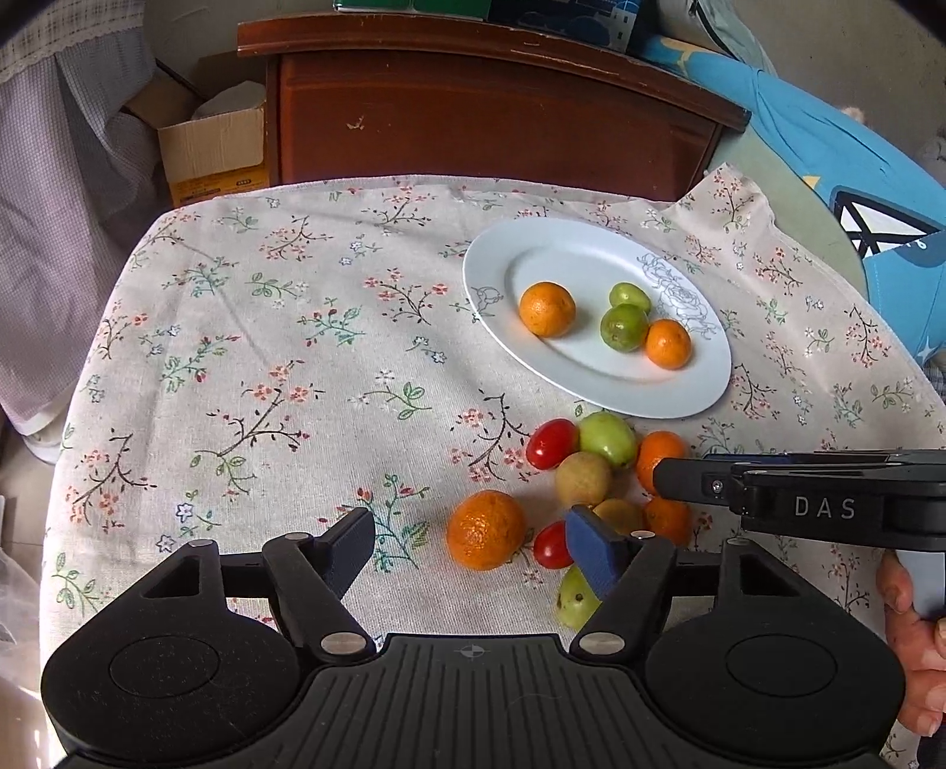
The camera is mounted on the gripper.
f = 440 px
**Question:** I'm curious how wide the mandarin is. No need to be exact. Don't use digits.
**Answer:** three centimetres

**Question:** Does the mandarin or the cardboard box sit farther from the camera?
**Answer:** the cardboard box

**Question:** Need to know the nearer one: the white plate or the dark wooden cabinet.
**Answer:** the white plate

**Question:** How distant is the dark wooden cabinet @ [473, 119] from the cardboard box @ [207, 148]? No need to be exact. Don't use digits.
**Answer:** twenty-nine centimetres

